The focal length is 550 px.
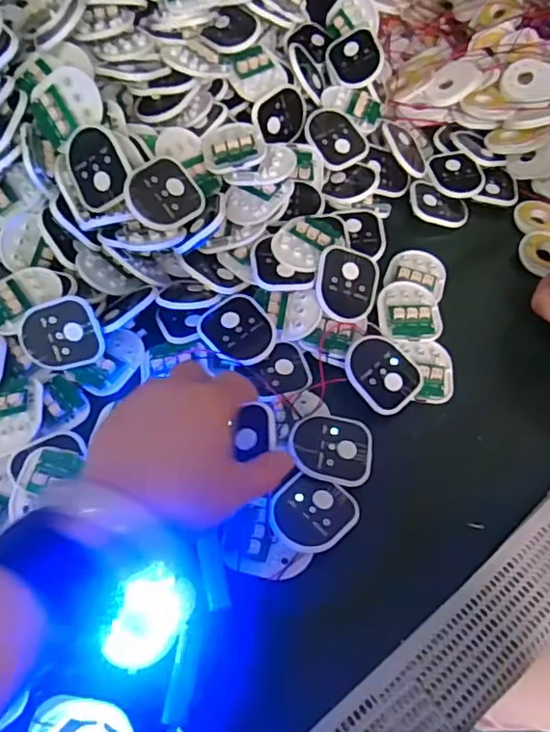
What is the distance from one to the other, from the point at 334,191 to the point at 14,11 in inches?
11.40

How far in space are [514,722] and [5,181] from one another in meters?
0.637

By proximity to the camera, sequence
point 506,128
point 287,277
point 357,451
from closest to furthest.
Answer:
point 357,451 < point 287,277 < point 506,128

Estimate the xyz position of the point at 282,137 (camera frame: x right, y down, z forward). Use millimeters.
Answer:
(7, -206, 511)

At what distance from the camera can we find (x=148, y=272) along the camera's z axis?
1.472 ft

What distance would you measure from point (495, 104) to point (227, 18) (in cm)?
27.6

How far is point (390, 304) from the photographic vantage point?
453 millimetres

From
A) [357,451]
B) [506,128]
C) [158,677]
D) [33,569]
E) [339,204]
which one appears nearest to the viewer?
[33,569]

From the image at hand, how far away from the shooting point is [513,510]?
0.375m

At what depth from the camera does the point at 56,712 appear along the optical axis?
297 millimetres

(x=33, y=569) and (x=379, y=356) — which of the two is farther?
(x=379, y=356)

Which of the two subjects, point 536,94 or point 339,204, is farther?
point 536,94

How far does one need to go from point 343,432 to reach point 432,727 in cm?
18.3

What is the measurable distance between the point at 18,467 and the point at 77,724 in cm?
15.7

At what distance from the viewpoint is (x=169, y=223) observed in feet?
1.356

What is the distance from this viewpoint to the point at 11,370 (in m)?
0.407

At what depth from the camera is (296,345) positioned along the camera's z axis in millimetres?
425

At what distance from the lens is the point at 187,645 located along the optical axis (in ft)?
1.028

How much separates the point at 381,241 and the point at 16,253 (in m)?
0.289

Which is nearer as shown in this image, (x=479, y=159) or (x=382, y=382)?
(x=382, y=382)

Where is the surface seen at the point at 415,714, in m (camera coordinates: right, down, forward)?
(0.079, 0.196, 0.302)

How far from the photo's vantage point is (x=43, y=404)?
1.277ft

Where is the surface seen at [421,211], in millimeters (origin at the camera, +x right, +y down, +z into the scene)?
(134, -140, 509)
